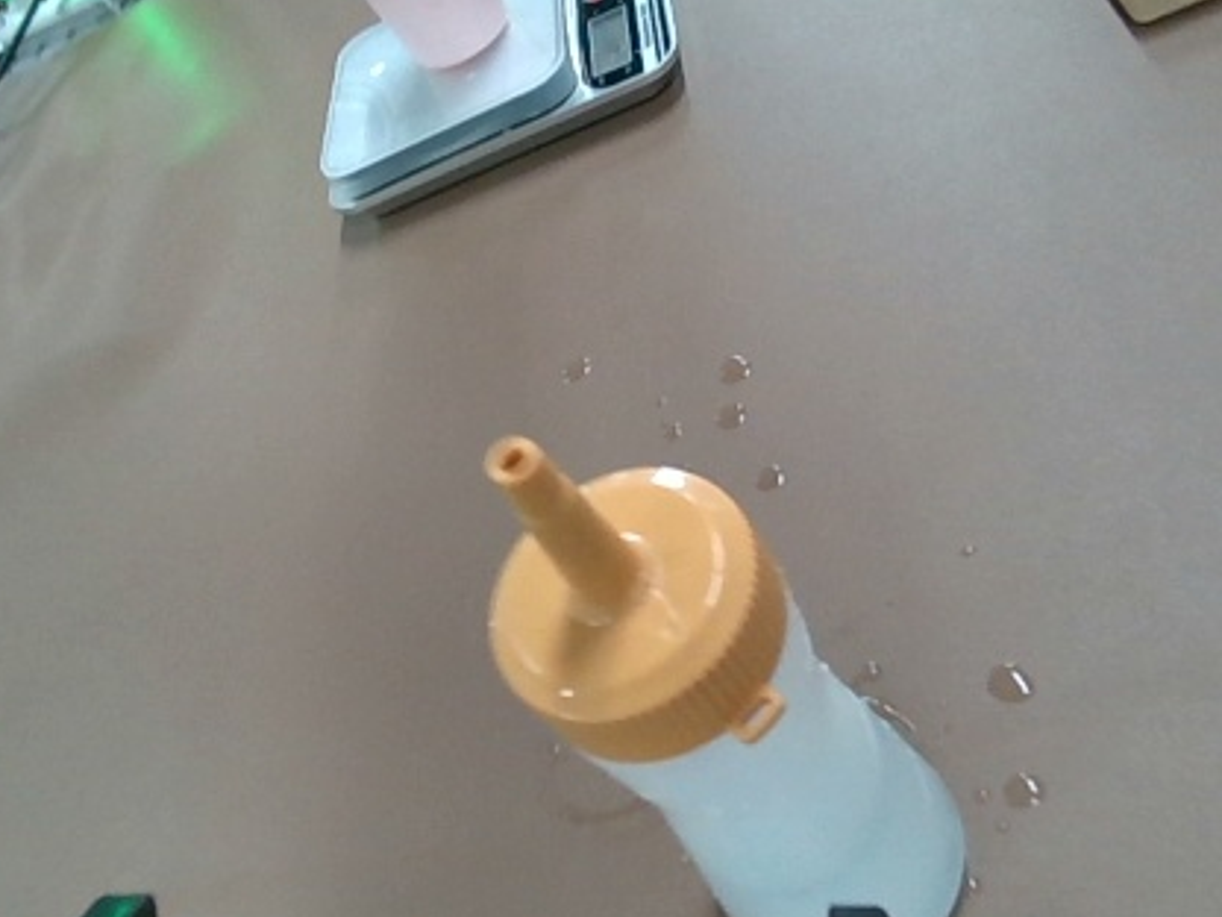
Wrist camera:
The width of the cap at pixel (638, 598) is 5.4 centimetres.
